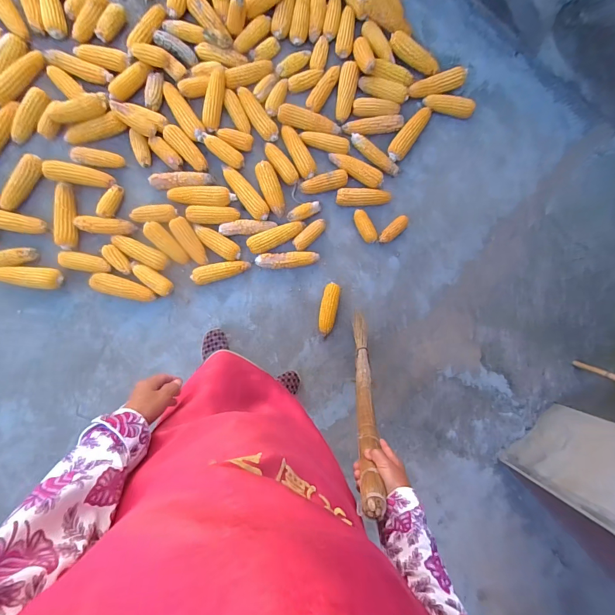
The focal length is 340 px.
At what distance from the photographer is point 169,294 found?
3.791 ft

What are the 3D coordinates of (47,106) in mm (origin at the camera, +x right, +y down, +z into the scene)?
(-866, -671, 1128)

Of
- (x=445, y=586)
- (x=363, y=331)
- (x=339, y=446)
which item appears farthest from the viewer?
(x=339, y=446)

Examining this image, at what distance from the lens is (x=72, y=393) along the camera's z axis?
1.139 meters

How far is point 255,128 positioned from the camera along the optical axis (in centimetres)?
117.2

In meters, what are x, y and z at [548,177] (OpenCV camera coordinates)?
(0.889, -0.480, 1.248)

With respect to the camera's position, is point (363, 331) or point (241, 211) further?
point (241, 211)

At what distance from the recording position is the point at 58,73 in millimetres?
1149

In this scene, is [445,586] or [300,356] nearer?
[445,586]

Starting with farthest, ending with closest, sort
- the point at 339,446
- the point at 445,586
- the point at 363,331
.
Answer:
1. the point at 339,446
2. the point at 363,331
3. the point at 445,586

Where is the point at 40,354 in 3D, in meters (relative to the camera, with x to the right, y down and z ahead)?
(-0.909, 0.160, 1.151)

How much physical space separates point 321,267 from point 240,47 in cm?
82.0

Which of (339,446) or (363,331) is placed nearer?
(363,331)

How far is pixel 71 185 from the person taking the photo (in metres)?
1.126

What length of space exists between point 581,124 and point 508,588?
1.829 meters

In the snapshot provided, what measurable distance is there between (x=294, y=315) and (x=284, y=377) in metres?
0.217

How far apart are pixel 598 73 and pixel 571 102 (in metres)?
0.111

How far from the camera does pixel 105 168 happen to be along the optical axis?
113.6 centimetres

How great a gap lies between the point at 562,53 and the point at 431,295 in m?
0.937

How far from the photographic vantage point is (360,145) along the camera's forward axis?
1195mm

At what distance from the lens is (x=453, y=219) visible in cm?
122.5

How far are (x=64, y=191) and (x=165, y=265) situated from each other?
0.406 metres

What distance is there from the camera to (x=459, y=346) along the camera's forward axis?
122.1 cm
